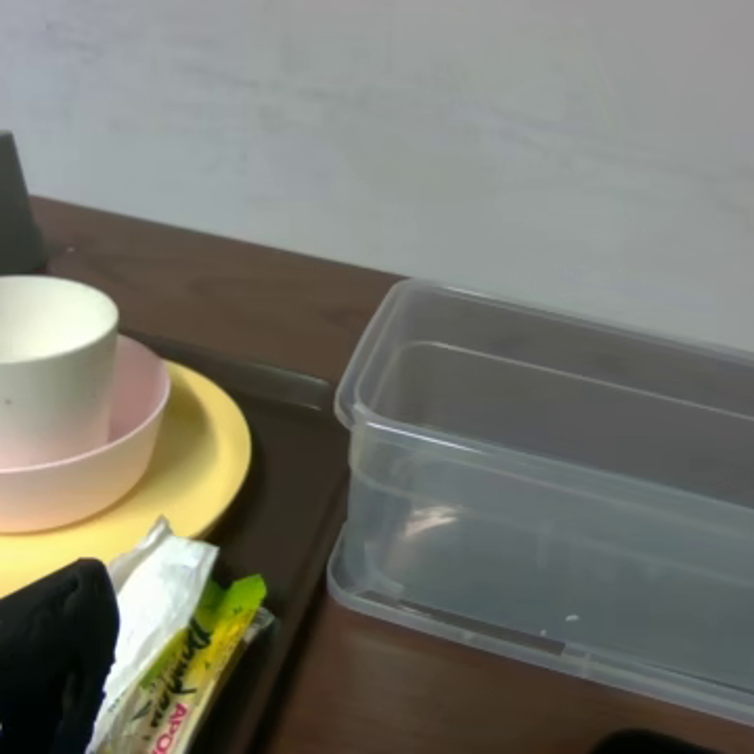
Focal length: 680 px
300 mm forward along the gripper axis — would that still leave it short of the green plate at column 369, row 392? No green plate in view, so I can't say.
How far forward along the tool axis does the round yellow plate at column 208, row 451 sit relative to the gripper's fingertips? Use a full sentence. Along the gripper's pointing direction, the round yellow plate at column 208, row 451 lies ahead of the fingertips by 231 mm.
